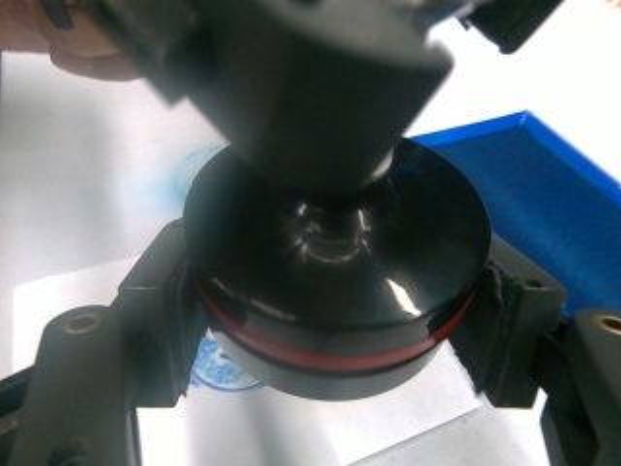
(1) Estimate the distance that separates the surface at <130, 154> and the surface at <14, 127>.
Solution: 7.1 centimeters
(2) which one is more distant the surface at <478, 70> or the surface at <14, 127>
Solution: the surface at <478, 70>
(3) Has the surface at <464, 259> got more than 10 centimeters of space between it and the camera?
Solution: no
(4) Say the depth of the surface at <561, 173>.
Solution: 21.1 centimeters
